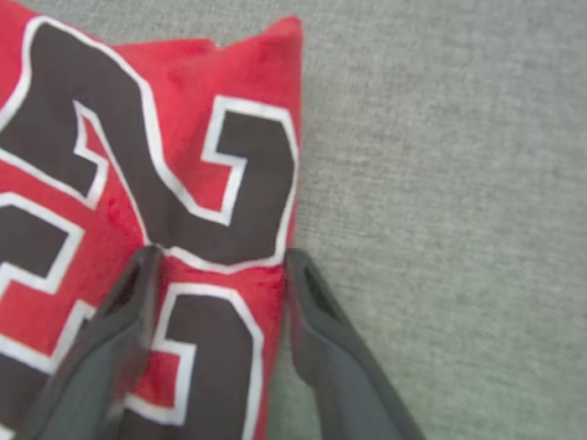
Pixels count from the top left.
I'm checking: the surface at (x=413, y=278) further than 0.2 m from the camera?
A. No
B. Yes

A

